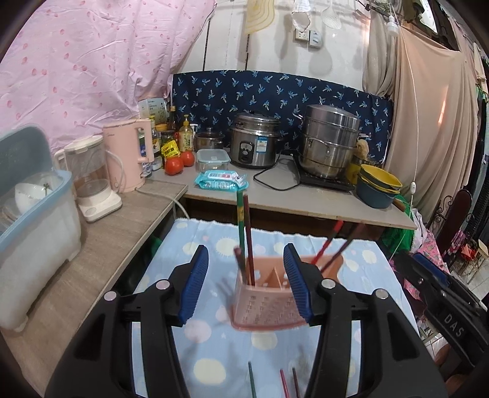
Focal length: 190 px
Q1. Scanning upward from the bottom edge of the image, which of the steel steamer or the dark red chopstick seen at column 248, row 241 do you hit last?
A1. The steel steamer.

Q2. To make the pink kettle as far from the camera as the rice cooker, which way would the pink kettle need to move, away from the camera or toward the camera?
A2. Away from the camera.

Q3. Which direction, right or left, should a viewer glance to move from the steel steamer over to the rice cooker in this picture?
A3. Left.

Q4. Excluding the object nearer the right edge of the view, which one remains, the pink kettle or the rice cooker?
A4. The pink kettle.

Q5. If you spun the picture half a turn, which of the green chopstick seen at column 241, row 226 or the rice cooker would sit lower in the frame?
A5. The rice cooker.

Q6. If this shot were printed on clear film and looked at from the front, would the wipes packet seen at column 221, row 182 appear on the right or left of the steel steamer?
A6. Left.

